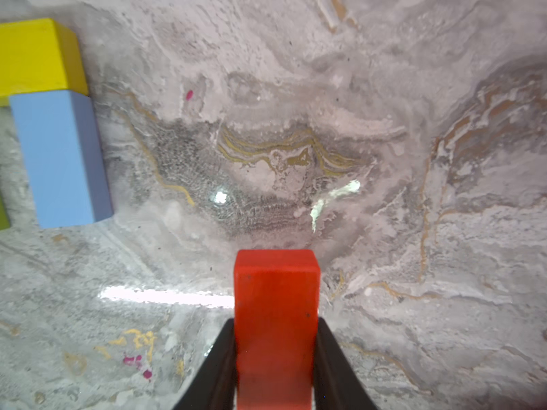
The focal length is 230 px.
**Question:** Report the point-to-point distance between pixel (236, 326) and the red block near (276, 284). [centimeters] Roughly is fine. Say it as you would aloud.
**Answer:** Two centimetres.

**Question:** Which has the lower depth value, pixel (385, 219) or the red block near (276, 284)?
**Answer:** The red block near (276, 284).

**Question:** Tell me the distance between the camera and pixel (457, 257). [centimeters] Roughly is fine. Say it as you would aloud.
**Answer:** Fourteen centimetres.

**Question:** Pixel (56, 129) is how far from the camera? [centimeters] Roughly is fine. Say it as you would aloud.
**Answer:** Eleven centimetres.

